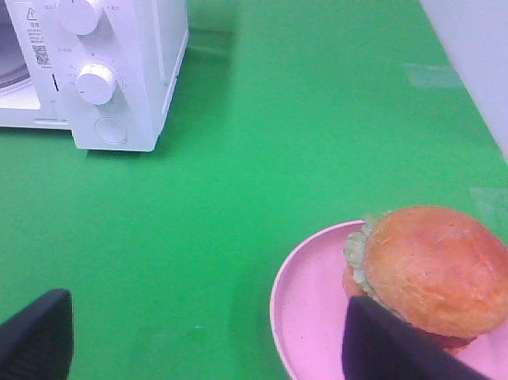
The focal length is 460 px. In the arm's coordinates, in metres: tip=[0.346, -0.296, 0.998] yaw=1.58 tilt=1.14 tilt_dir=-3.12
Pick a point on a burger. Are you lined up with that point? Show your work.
Burger: at (434, 267)
Going straight down, the gripper lands: below the image
Gap right in the image ≈ 0.137 m
Gap up in the image ≈ 0.108 m
Image right, in the arm's axes = (cos(yaw), sin(yaw)) = (cos(1.58), sin(1.58)) = (-0.009, 1.000)
Image up, in the arm's axes = (-sin(yaw), cos(yaw)) = (-1.000, -0.009)
Move = gap right × image right + gap up × image up = 0.137 × (-0.009, 1.000) + 0.108 × (-1.000, -0.009) = (-0.109, 0.136) m
New position = tip + move = (0.346, -0.296) + (-0.109, 0.136) = (0.237, -0.160) m
Length of the move = √((-0.109)² + 0.136²) = 0.174 m
Lined up (within 0.02 m)? 0.174 ≥ 0.02, so no
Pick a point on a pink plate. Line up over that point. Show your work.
Pink plate: at (306, 314)
Going straight down, the gripper lands: below the image
Gap right in the image ≈ 0.080 m
Gap up in the image ≈ 0.142 m
Image right, in the arm's axes = (cos(yaw), sin(yaw)) = (cos(1.58), sin(1.58)) = (-0.009, 1.000)
Image up, in the arm's axes = (-sin(yaw), cos(yaw)) = (-1.000, -0.009)
Move = gap right × image right + gap up × image up = 0.080 × (-0.009, 1.000) + 0.142 × (-1.000, -0.009) = (-0.143, 0.079) m
New position = tip + move = (0.346, -0.296) + (-0.143, 0.079) = (0.203, -0.217) m
Length of the move = √((-0.143)² + 0.079²) = 0.163 m
Lined up already (within 0.02 m)? 0.163 ≥ 0.02, so no
